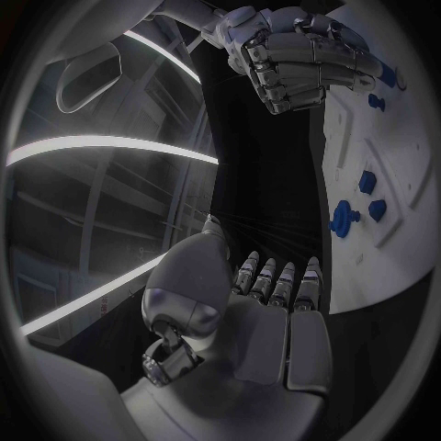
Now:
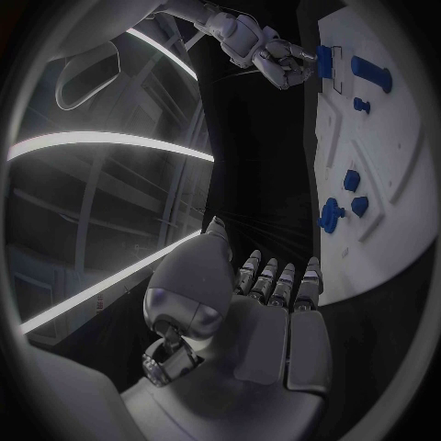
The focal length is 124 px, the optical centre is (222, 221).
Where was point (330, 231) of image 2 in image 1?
[342, 235]
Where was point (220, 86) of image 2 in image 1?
[223, 88]
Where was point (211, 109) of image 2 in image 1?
[215, 111]
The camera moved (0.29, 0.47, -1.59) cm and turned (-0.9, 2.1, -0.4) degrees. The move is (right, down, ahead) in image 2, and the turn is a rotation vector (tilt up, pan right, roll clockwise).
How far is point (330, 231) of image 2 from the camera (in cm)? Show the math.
Same point in image 1: (342, 235)
Lens distortion: too large to triangulate
Depth by eye ≈ 17.8 cm
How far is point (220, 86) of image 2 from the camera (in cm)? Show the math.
Same point in image 1: (223, 88)
Lens distortion: small
With the camera's turn undone = (223, 88) rotated by (0.9, -2.1, 0.4) degrees = (219, 84)
Parallax in y = 84 - 86 = -2 px, too small to triangulate
Depth by eye ≈ 103.8 cm
